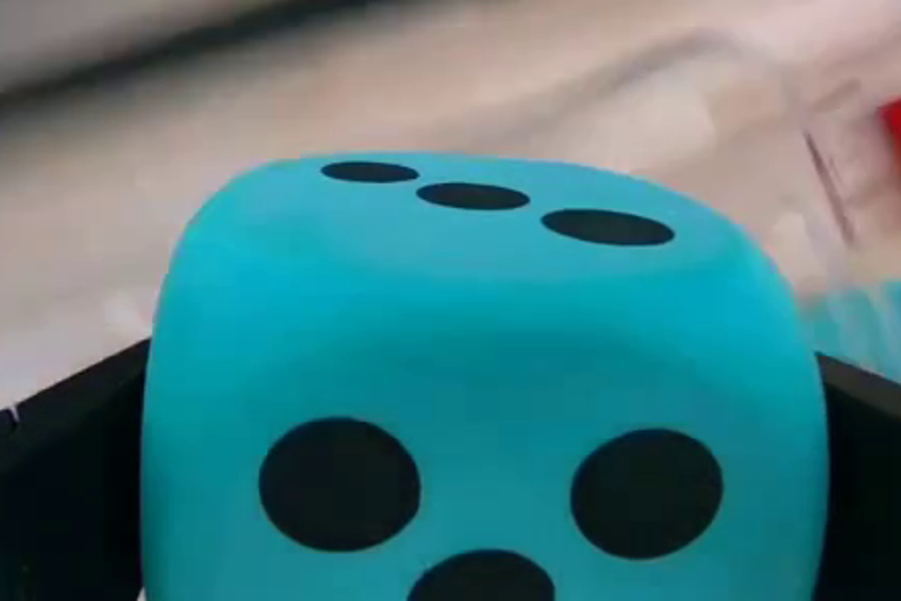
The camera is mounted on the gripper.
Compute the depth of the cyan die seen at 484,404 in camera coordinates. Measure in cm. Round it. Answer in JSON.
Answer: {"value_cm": 7}
